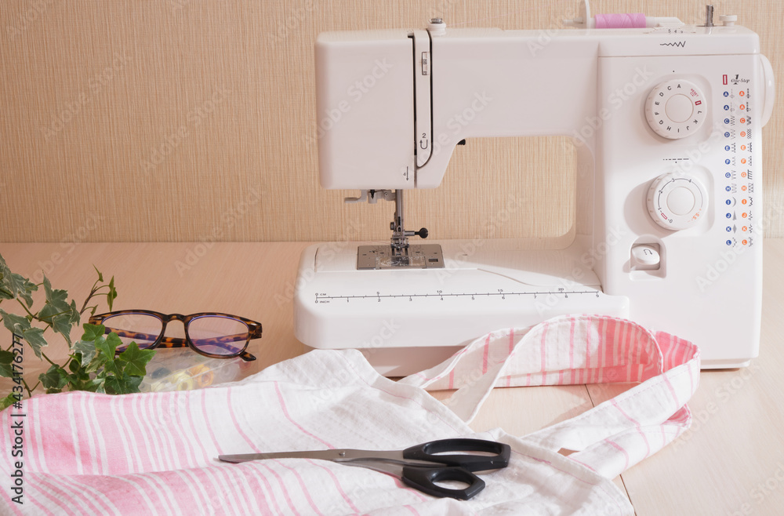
the numbered dial near 676,109 observed depth:
99.7 cm.
camera-nearest of the eyeglass lens near 135,328 and the scissors near 415,462:
The scissors.
the eyeglasses near 196,332 distance from the point at 340,271:
13.1 cm.
distance from camera to the eyeglasses near 196,332:
101.5 cm.
more distant: the point at 340,271 or the point at 211,63:
The point at 211,63.
estimated depth of the pink thread spool near 620,21:
104.0 cm.
camera-to-point at 422,62 distance:
99.2 cm.
